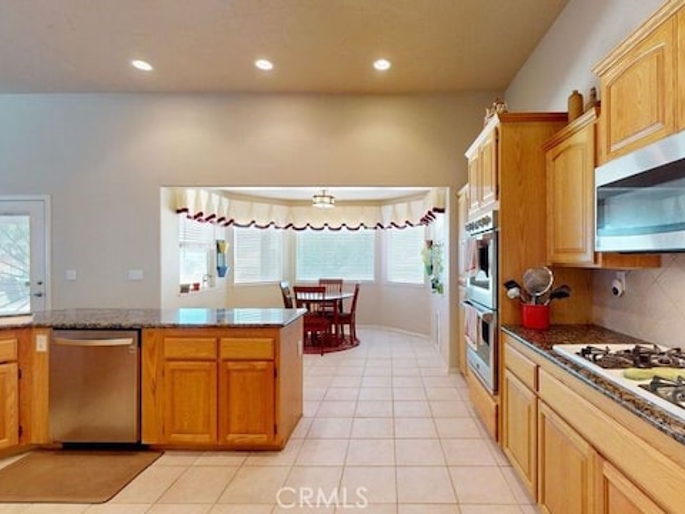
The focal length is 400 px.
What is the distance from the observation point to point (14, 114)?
16.4 feet

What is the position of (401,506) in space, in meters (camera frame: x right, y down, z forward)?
(0.33, 1.35, 2.14)

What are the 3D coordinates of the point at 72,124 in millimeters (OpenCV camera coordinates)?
(-3062, -1513, 4932)

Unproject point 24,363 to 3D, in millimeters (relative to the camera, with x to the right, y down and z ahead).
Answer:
(-2137, 724, 2964)

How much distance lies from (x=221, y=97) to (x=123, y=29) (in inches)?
50.2

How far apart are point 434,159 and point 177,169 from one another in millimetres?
2938

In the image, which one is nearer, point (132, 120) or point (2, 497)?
point (2, 497)

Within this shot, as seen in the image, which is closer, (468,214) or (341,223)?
(468,214)

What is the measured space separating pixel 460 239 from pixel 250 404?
2.72 metres

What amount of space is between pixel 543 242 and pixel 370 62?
8.12 ft

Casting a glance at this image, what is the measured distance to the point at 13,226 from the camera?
5.04 m

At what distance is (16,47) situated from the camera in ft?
12.9

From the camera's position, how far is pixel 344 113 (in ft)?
14.9

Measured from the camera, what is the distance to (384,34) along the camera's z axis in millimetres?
3345

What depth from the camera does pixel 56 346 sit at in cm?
294

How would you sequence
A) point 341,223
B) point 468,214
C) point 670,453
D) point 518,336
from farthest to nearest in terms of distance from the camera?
point 341,223
point 468,214
point 518,336
point 670,453

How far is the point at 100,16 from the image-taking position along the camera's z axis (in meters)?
3.35

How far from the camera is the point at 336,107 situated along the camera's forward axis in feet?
15.0

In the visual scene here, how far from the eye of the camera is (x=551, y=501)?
170 centimetres

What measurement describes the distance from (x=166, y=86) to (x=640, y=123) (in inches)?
180

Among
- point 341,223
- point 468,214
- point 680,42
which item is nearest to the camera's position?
point 680,42

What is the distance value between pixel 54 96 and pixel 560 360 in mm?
5791
